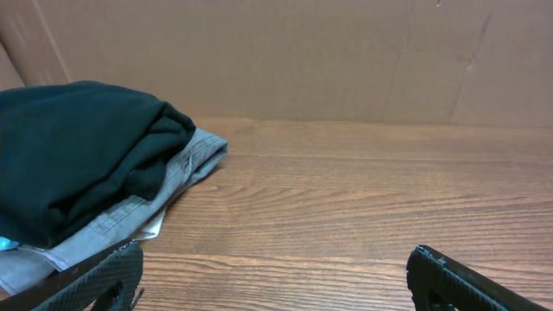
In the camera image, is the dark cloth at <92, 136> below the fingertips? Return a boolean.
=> False.
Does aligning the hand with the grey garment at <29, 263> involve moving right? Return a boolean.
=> false
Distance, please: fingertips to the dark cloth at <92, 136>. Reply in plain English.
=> Close to 257mm.
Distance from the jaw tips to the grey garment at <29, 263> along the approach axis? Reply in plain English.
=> Roughly 110mm.
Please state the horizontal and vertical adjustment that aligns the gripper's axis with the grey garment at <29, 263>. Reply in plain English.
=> You'd move 221mm left and 123mm down.
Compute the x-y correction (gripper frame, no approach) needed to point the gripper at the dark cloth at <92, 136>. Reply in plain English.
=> You'd move 180mm left and 30mm down.
